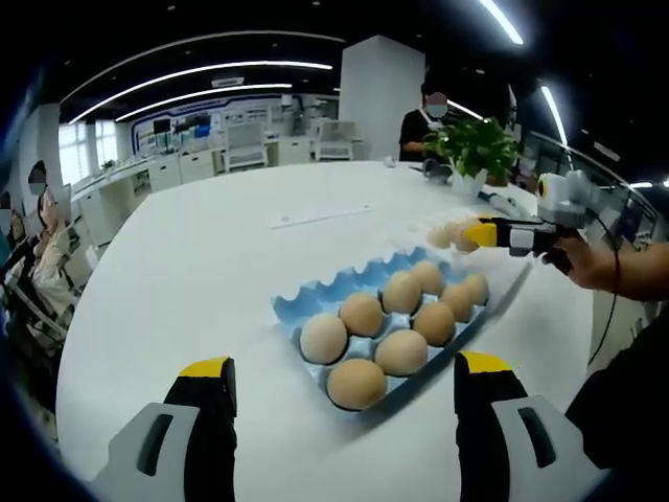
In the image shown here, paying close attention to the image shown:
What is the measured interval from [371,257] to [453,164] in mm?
672

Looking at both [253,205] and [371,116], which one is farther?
[371,116]

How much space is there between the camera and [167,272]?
0.285 meters

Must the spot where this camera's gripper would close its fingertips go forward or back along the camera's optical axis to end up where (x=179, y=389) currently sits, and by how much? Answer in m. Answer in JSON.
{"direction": "back", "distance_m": 0.063}

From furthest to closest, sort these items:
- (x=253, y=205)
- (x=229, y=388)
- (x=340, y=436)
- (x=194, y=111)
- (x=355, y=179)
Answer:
(x=194, y=111)
(x=355, y=179)
(x=253, y=205)
(x=340, y=436)
(x=229, y=388)

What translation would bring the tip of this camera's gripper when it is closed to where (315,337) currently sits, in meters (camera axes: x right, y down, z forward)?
(-0.019, 0.016, 0.047)

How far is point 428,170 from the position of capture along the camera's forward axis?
0.887m

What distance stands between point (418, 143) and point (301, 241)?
1.308m

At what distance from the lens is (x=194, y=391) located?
0.204 ft

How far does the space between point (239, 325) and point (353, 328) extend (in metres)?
0.133

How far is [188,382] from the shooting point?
6.7cm

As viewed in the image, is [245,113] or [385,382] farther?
[245,113]

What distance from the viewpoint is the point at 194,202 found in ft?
1.808

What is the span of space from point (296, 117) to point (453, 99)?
355.0cm

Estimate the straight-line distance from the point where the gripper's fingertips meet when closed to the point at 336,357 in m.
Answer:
0.055

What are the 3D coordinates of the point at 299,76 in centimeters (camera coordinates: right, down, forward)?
(-109.8, -466.6, 434.3)

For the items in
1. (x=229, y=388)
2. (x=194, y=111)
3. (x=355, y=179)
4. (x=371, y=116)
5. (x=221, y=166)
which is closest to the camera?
(x=229, y=388)

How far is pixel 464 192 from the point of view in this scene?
753mm

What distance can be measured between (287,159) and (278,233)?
7.585ft

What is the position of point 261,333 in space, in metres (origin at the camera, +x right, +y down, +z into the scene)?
(-0.087, 0.085, 0.221)

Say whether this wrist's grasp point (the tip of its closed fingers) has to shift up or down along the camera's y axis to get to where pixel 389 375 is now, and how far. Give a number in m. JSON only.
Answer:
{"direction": "down", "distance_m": 0.045}

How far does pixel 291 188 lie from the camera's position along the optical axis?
63.8cm

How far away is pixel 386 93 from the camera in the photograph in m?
2.595

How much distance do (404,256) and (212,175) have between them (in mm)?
2401

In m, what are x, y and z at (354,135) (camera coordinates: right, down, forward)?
(0.176, -1.571, 2.611)

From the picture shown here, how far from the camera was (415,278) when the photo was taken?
228 mm

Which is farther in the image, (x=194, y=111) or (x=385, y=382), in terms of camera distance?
(x=194, y=111)
